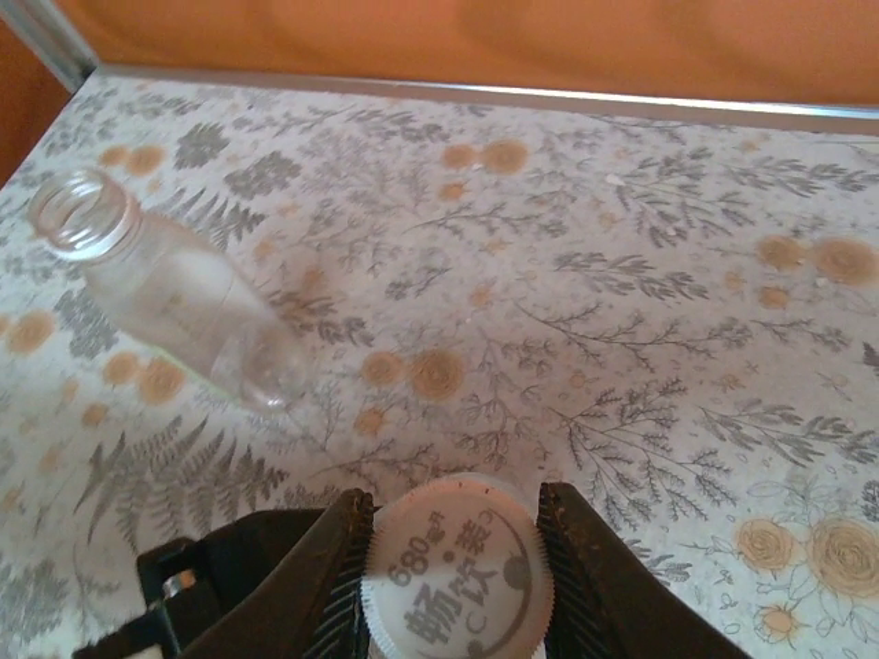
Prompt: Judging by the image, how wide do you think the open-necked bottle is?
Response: 6.2 cm

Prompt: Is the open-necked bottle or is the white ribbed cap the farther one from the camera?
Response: the open-necked bottle

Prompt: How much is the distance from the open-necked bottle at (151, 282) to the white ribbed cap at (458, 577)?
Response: 23.5 cm

